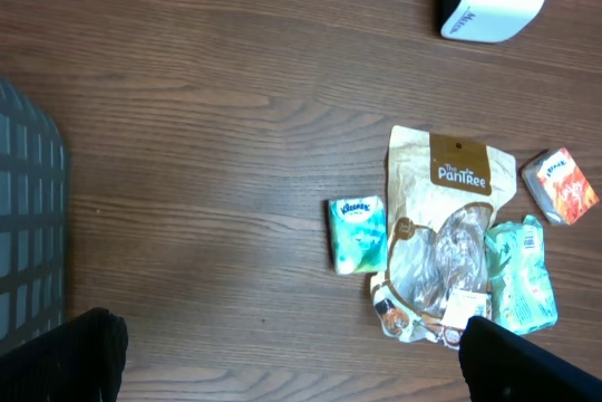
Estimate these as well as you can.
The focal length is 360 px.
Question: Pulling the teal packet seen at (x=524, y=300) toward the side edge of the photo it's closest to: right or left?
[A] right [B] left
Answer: A

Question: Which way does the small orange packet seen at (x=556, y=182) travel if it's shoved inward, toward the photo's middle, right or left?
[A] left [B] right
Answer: A

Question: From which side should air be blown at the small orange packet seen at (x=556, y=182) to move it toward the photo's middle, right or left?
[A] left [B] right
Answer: B

